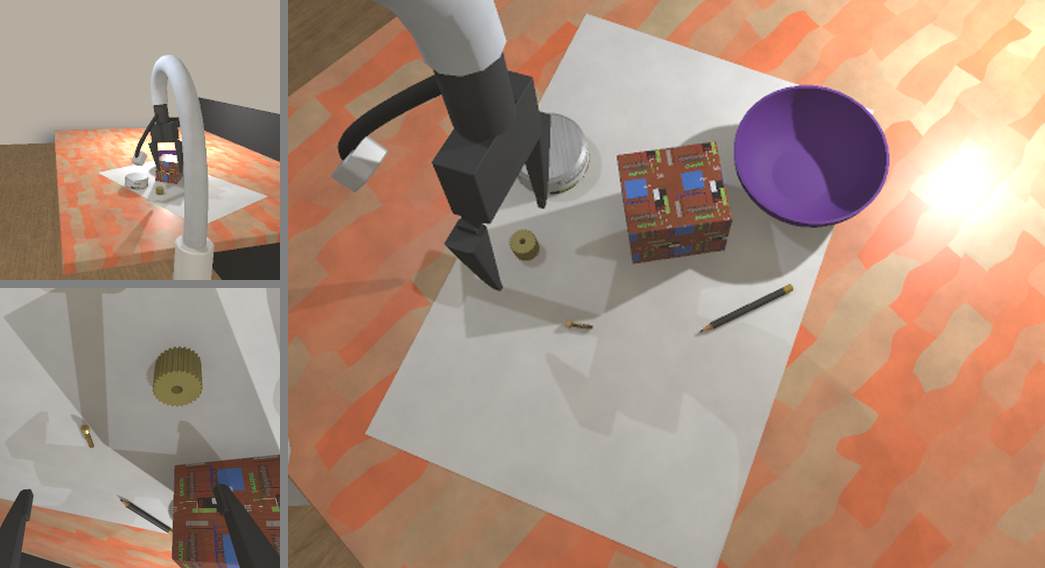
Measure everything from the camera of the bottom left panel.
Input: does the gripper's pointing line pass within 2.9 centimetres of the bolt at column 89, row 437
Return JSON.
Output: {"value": false}
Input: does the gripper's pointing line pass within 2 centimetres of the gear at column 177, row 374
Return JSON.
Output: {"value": false}
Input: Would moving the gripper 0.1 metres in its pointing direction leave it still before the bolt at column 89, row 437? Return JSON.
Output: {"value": false}
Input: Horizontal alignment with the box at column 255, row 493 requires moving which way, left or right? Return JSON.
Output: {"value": "right"}
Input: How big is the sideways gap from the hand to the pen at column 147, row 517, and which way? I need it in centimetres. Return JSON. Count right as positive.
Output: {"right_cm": 5}
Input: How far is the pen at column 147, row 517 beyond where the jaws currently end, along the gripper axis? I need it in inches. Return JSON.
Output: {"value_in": 3}
